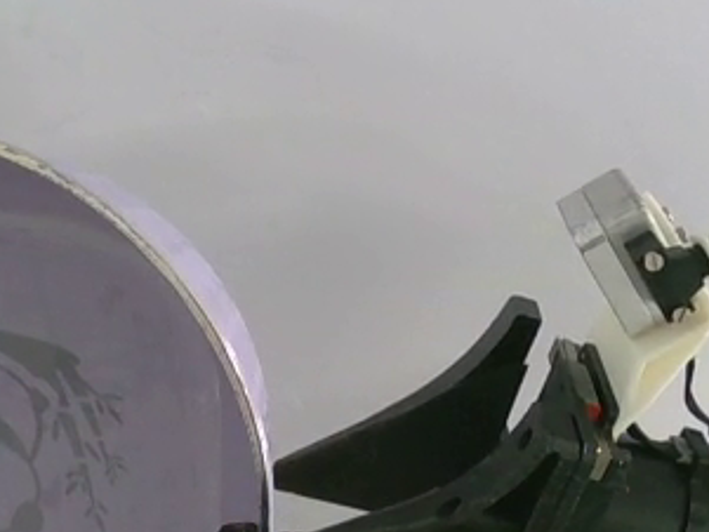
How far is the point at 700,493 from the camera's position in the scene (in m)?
0.300

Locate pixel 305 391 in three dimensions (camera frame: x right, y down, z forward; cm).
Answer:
(-3.1, 7.9, 56.6)

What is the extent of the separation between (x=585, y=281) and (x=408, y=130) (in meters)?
0.133

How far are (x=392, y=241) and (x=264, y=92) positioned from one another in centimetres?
10.7

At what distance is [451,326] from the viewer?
0.544 meters

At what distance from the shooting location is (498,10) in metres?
0.475

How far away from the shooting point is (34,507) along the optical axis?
6.64 inches

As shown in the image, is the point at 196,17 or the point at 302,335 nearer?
the point at 196,17

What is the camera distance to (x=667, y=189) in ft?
1.658

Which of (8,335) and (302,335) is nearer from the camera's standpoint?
(8,335)

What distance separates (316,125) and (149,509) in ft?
1.158

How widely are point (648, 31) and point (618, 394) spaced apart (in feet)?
0.818

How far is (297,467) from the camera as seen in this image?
361mm

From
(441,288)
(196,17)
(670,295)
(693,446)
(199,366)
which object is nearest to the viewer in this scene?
(199,366)

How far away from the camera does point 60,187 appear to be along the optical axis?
0.146 m

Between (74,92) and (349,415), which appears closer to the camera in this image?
(74,92)

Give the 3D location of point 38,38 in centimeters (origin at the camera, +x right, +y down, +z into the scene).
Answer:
(-16.1, -11.4, 47.7)

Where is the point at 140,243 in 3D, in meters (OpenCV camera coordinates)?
(-0.032, -0.003, 0.136)

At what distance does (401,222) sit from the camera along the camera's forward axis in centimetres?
52.0

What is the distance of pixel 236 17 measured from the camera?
475mm

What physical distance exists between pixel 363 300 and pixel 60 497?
378 mm

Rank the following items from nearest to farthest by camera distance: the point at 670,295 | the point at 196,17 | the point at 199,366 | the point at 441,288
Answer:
the point at 199,366, the point at 670,295, the point at 196,17, the point at 441,288

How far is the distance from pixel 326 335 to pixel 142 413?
39.1 cm
